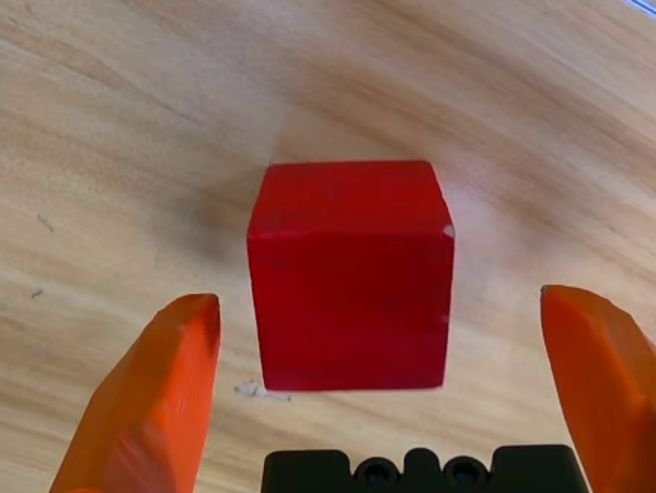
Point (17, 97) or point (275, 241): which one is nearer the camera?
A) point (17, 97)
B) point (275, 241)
B
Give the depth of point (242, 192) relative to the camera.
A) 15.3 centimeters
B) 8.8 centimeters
A
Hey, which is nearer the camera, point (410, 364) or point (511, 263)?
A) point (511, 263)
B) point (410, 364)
B
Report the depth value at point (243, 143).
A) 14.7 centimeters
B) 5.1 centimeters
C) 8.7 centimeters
A
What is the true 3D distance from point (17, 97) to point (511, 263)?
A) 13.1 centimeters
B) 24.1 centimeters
A
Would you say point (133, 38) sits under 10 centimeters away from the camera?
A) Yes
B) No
B
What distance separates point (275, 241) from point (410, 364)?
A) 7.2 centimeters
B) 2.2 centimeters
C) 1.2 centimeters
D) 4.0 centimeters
D
